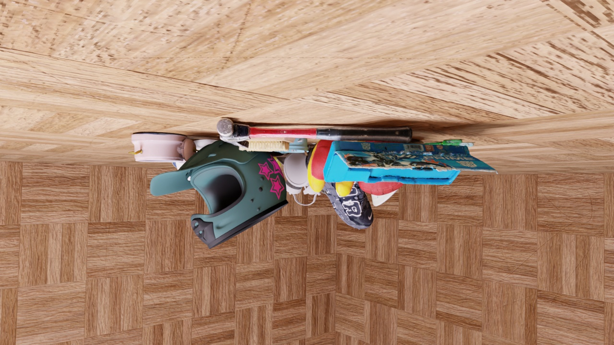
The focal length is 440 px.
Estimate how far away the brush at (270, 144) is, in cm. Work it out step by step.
Edges: (239, 145), (289, 145)
Real span across the view ≈ 10.0 cm
Span in the image = 289 − 239 = 50 px
Depth = focal length × real span / span in the image = 440 × 10.0 / 50 = 88.0 cm
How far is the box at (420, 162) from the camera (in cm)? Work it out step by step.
Edges: (324, 164), (494, 169)
Real span across the view ≈ 28.4 cm
Span in the image = √((494 − 324)² + (169 − 164)²) = 170 px
Depth = focal length × real span / span in the image = 440 × 28.4 / 170 = 73.5 cm
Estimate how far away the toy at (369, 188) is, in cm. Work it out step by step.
Edges: (316, 143), (393, 191)
Real span across the view ≈ 18.3 cm
Span in the image = √((393 − 316)² + (191 − 143)²) = 91 px
Depth = focal length × real span / span in the image = 440 × 18.3 / 91 = 88.5 cm
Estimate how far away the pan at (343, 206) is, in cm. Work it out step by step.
Edges: (279, 164), (370, 217)
Real span across the view ≈ 31.2 cm
Span in the image = √((370 − 279)² + (217 − 164)²) = 105 px
Depth = focal length × real span / span in the image = 440 × 31.2 / 105 = 130.7 cm
